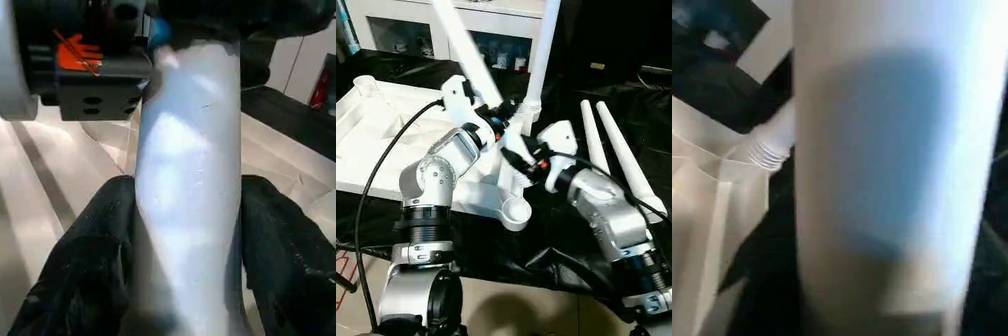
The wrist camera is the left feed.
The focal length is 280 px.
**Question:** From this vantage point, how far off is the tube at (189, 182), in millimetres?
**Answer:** I'd estimate 87 mm.

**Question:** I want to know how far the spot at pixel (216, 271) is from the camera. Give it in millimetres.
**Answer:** Around 81 mm.

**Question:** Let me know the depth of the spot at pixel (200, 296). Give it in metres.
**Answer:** The depth is 0.078 m.

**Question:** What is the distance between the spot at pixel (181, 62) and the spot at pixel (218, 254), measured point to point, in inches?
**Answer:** They're about 2.6 in apart.

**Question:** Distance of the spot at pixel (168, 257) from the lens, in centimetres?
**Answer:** The spot at pixel (168, 257) sits about 8.1 cm away.

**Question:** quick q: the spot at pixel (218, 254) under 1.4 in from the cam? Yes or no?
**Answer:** No

